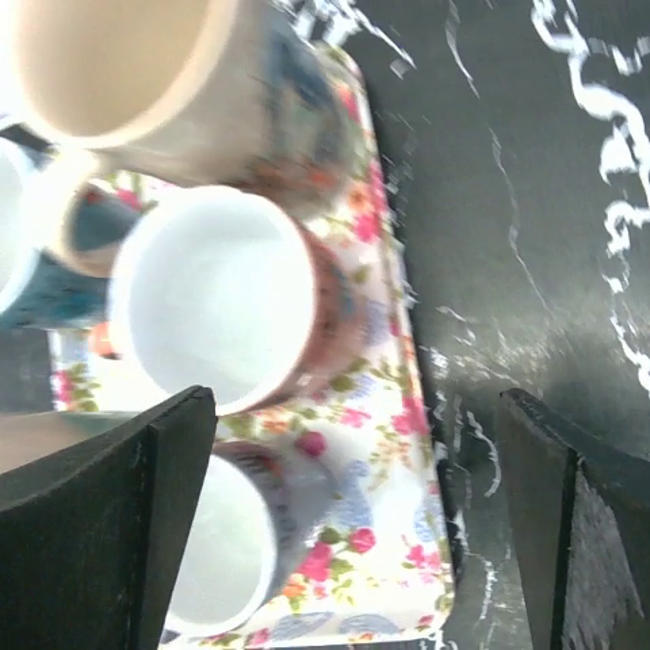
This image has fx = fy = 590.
Q1. Suppose the photo fades out column by column, beginning on the left. Is the beige cup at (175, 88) gone before the middle of the picture?
(A) yes
(B) no
A1. A

Q2. Within the frame, could more equal-width items be lined up side by side to the right of the beige cup than to its left?
(A) no
(B) yes
A2. B

